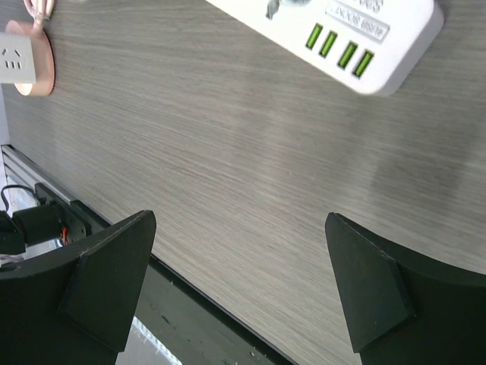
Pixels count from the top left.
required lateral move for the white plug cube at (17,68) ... left
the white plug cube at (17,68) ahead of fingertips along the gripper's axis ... 273 millimeters
